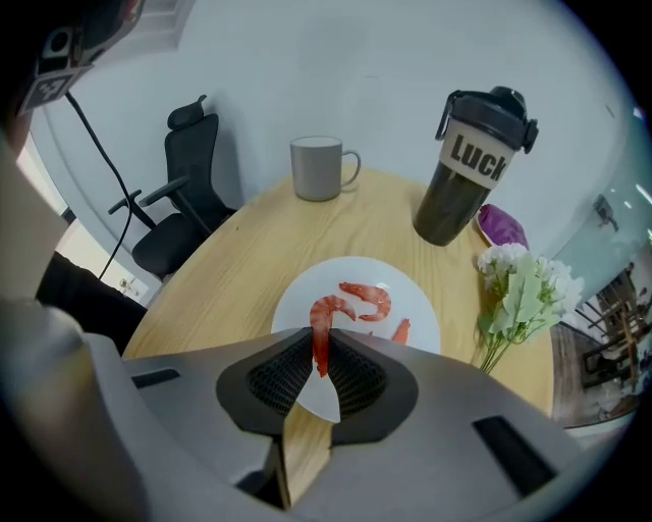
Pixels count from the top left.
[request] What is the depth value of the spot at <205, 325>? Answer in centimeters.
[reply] 13.0 cm from the camera.
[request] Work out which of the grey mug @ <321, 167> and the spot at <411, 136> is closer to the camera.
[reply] The nearer one is the grey mug @ <321, 167>.
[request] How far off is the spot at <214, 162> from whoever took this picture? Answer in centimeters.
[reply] Estimated at 91.7 cm.
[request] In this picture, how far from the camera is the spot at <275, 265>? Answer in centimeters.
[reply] Its depth is about 17.7 cm.
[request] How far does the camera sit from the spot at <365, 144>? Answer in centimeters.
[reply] That's 53.3 cm.
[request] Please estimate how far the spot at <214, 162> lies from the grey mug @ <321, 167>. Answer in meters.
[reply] Looks like 1.248 m.
